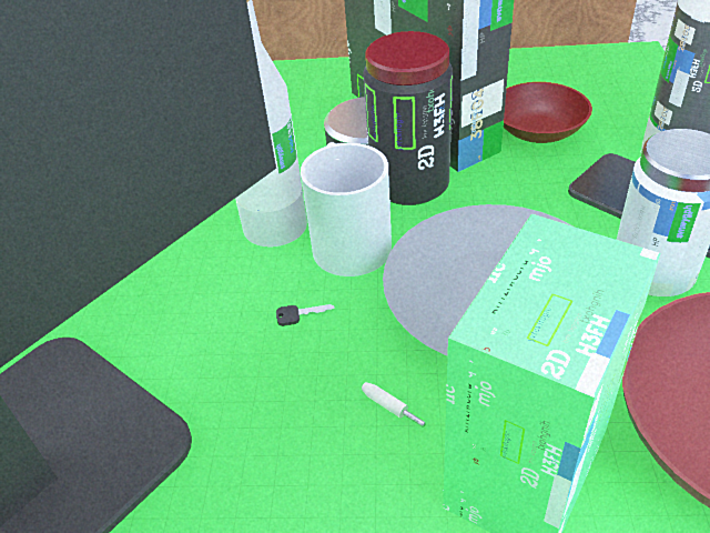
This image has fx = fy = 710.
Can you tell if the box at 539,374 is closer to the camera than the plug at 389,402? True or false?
true
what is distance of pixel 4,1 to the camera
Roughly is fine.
348 mm
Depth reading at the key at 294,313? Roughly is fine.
570 mm
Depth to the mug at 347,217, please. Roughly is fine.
557 mm
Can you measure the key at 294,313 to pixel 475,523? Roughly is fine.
218 mm
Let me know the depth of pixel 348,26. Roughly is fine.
759 mm
